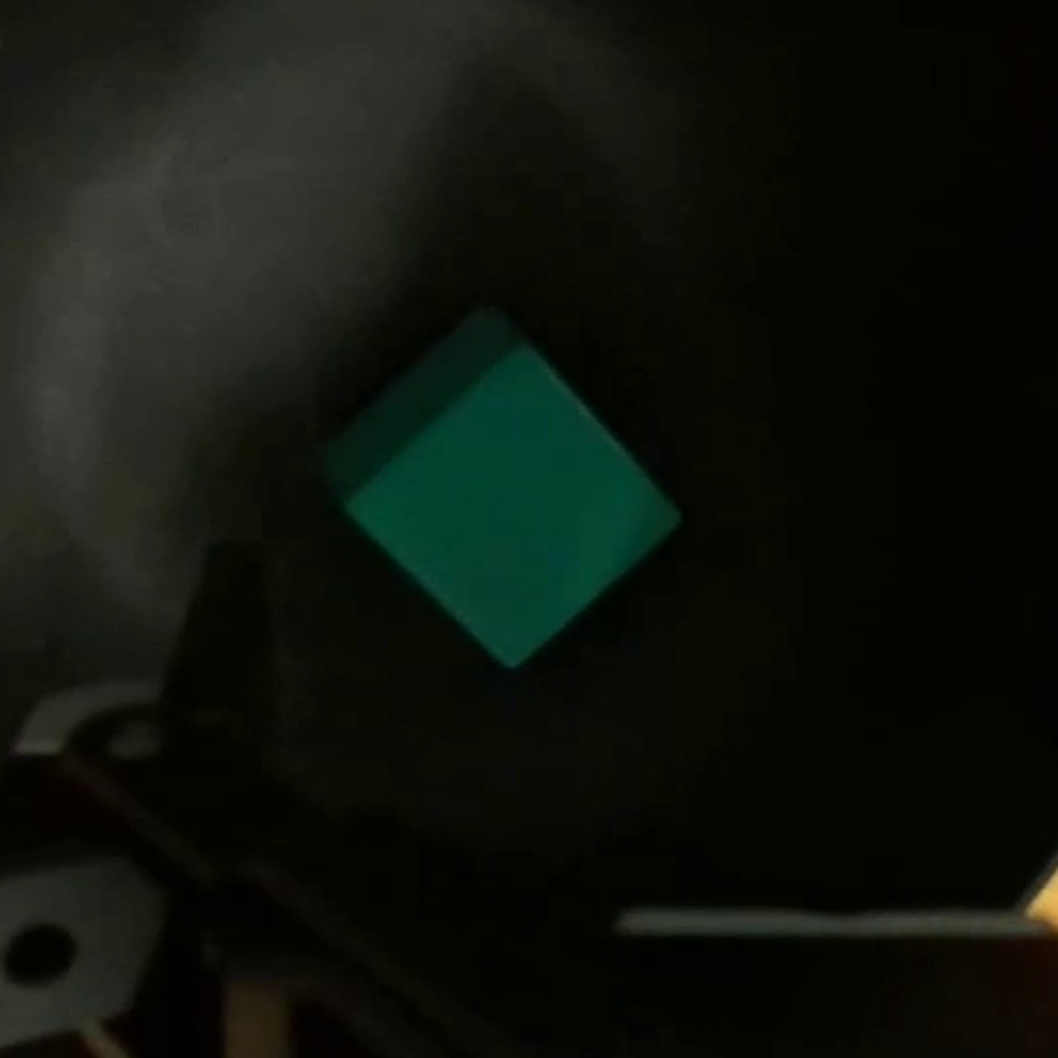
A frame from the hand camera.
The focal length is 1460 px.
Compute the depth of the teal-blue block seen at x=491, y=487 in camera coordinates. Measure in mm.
The depth is 182 mm.

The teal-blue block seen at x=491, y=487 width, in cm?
Around 3.8 cm across.

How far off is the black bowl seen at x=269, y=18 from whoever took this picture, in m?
I'd estimate 0.188 m.

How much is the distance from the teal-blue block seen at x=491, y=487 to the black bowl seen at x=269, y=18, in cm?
Roughly 6.6 cm.

